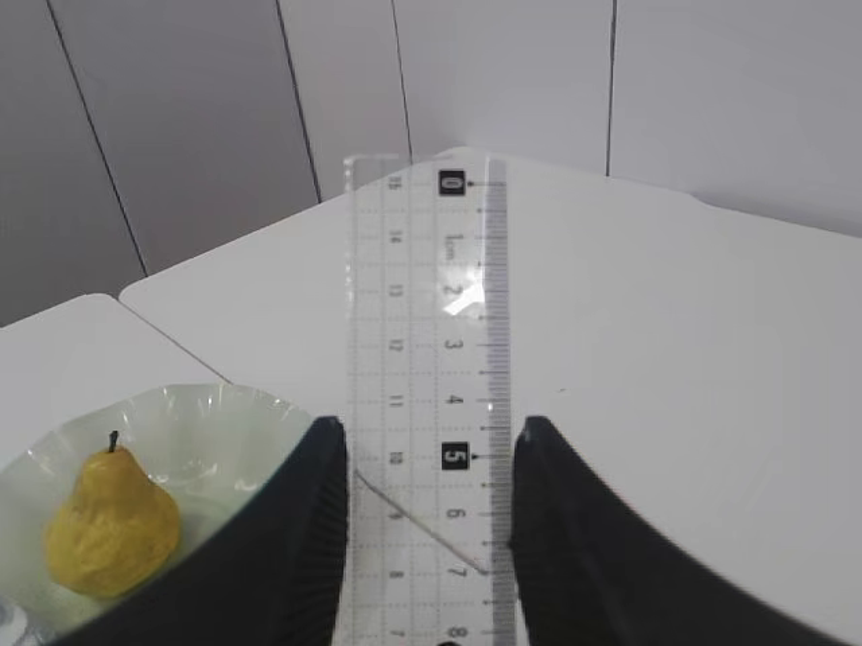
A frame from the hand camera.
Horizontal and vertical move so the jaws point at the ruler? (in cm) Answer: Right: 0.1 cm, then up: 0.7 cm.
